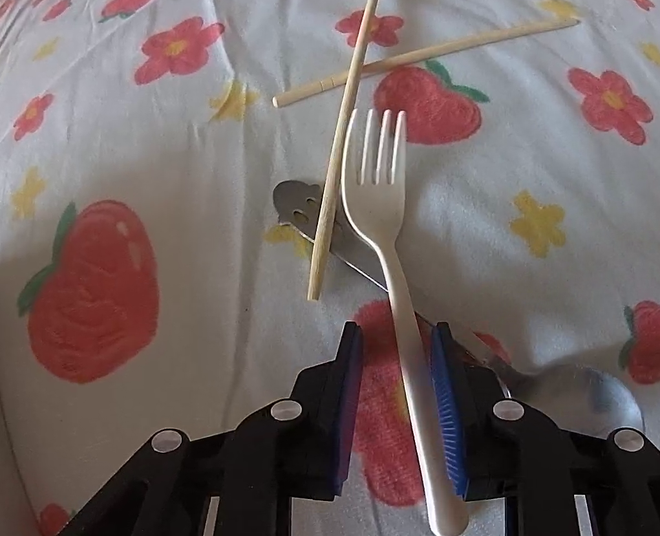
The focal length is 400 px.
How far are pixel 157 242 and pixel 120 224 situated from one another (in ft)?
0.076

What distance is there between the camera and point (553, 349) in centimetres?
12.5

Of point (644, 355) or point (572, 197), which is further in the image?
point (572, 197)

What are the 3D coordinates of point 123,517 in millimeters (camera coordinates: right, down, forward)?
(-41, 47, 56)

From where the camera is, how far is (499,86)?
16.5cm

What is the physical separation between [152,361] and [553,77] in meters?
0.227

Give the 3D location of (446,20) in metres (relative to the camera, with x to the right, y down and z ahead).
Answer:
(0.060, -0.138, 0.183)

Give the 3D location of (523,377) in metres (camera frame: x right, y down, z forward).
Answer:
(0.066, 0.040, 0.123)

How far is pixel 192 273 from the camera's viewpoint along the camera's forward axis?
0.478 feet

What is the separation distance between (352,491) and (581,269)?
0.118 meters

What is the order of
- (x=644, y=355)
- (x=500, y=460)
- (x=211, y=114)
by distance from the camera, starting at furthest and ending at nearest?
(x=211, y=114)
(x=644, y=355)
(x=500, y=460)

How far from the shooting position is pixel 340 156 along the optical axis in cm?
15.5

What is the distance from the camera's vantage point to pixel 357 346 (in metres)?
0.114

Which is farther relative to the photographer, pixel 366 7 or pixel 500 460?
pixel 366 7

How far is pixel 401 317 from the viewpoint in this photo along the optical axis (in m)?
0.127

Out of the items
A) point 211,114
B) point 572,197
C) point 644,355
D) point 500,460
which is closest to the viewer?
point 500,460

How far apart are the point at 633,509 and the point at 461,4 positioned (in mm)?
247

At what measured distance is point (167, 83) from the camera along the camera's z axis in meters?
0.181

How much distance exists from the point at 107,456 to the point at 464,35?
25.9 centimetres

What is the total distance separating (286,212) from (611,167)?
14.8cm

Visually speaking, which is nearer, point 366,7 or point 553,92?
point 553,92

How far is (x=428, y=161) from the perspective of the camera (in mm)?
153

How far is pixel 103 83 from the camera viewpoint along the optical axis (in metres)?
0.188
